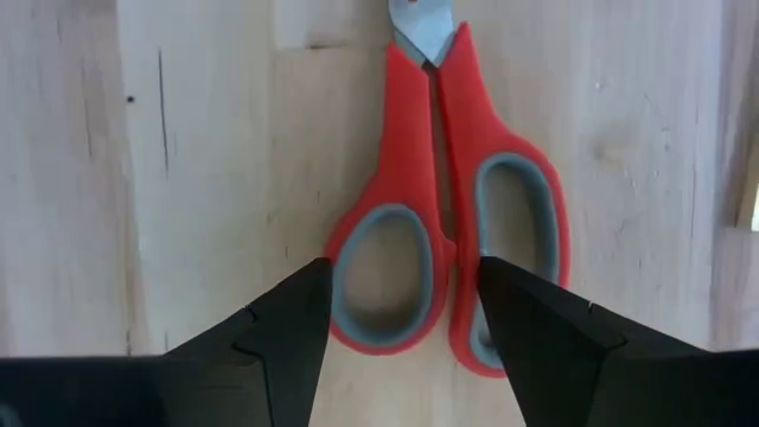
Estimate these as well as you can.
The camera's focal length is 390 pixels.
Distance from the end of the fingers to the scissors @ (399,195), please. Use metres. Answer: ~0.026 metres
